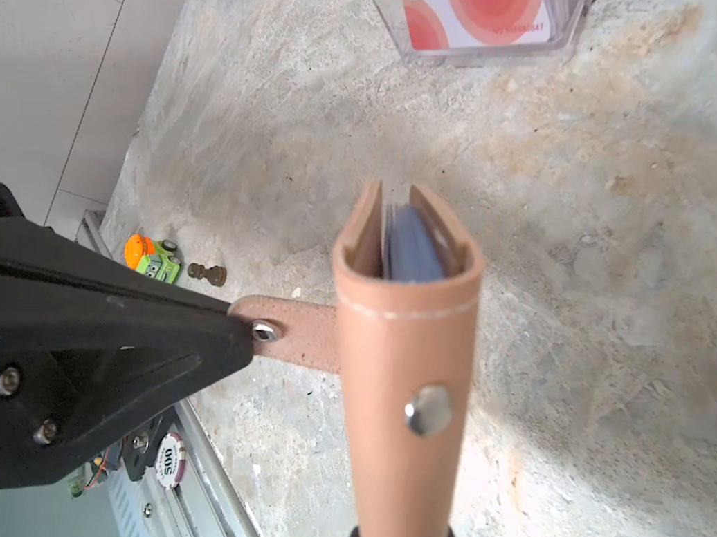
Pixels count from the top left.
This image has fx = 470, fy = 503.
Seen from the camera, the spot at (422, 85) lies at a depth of 10.8 inches.
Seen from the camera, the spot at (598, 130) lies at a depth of 7.6 inches.
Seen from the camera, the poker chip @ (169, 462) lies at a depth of 15.0 inches.
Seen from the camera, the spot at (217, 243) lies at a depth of 16.1 inches.
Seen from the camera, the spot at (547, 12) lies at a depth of 7.9 inches.
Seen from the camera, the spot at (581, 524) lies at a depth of 6.6 inches.
